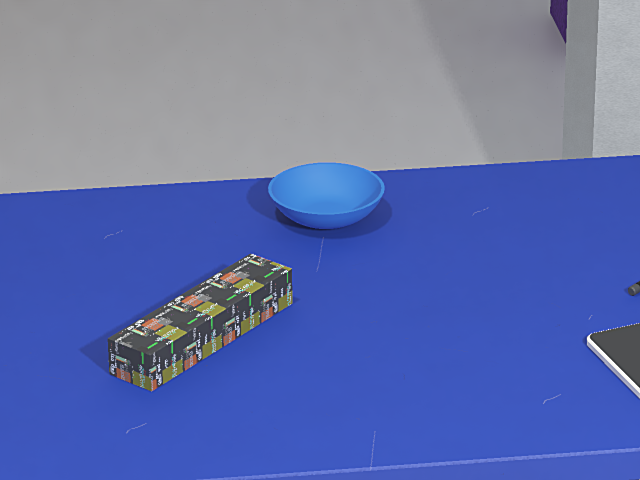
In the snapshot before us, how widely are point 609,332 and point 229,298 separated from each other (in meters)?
0.322

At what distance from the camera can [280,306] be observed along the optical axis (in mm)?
2367

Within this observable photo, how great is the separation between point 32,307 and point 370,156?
2.177 metres

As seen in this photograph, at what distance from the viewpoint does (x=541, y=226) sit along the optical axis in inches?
98.70

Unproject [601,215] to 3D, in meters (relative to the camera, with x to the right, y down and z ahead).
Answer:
(0.259, -0.023, 2.526)

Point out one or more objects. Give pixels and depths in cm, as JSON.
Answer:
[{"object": "box", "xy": [199, 322], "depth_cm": 228.1}]

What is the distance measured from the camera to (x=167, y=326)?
227.6cm

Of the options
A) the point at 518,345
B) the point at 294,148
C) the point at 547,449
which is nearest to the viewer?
the point at 547,449

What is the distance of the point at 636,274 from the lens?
2.424 metres

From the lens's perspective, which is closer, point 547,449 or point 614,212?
point 547,449

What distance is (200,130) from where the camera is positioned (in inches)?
181.74

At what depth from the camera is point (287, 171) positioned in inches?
100.19

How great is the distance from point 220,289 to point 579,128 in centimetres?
155.8

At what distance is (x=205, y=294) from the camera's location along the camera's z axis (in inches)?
91.49

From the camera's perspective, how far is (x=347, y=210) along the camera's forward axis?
2530 mm

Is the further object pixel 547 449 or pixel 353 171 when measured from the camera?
pixel 353 171

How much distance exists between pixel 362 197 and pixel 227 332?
279mm

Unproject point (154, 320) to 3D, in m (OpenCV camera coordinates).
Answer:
(-0.138, 0.067, 2.285)
